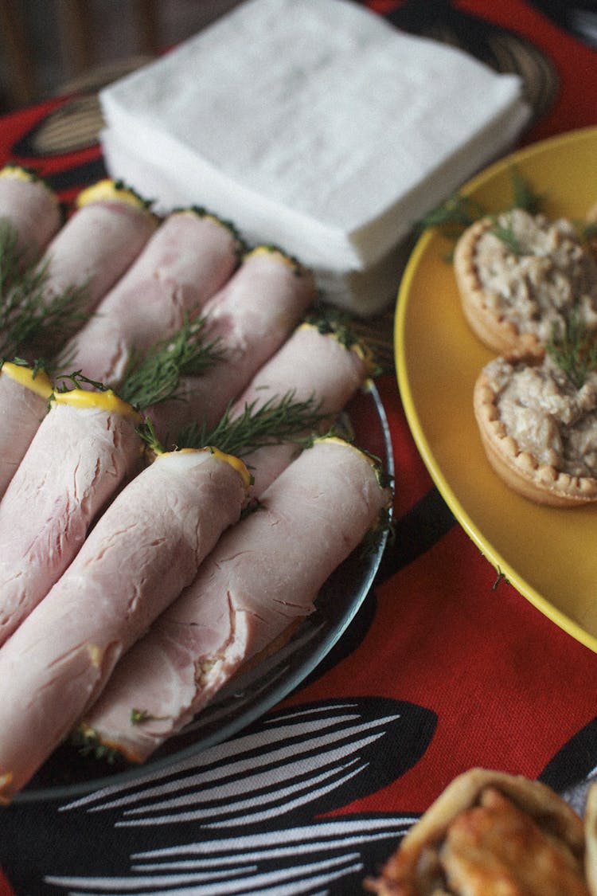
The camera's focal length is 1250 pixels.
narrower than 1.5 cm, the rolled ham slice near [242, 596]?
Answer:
No
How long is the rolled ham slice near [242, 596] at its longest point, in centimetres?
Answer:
Maybe 11.8 cm.
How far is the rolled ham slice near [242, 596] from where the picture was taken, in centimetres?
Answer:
The depth is 37.6 cm.
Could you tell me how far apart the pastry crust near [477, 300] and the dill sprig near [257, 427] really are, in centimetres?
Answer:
Roughly 10.4 cm.
